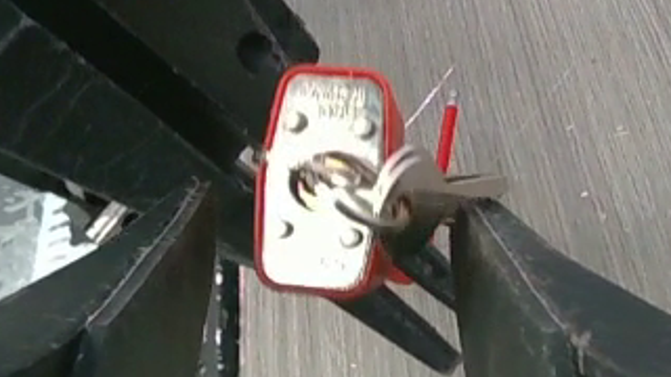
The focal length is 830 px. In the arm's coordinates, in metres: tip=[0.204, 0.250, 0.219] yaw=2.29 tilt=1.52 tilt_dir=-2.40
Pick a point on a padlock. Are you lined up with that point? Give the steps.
Padlock: pixel (334, 112)
Where the gripper would land, going straight down: (392, 269)
Offset right in the picture: about 0.014 m, ignoring height (the point only appears left of the landing spot because of the viewpoint)
Offset up in the picture: about -0.003 m
Picture right, in the arm's axes = (cos(yaw), sin(yaw)) = (cos(2.29), sin(2.29)) = (-0.659, 0.752)
Picture up, in the arm's axes = (-sin(yaw), cos(yaw)) = (-0.752, -0.659)
Move = offset right * picture right + offset up * picture up = 0.014 * (-0.659, 0.752) + (-0.003) * (-0.752, -0.659) = (-0.007, 0.013) m
New position = tip + move = (0.204, 0.250) + (-0.007, 0.013) = (0.197, 0.263) m
Length of the move = sqrt((-0.007)^2 + 0.013^2) = 0.015 m
Lined up (within 0.02 m)? 0.015 < 0.02, so yes
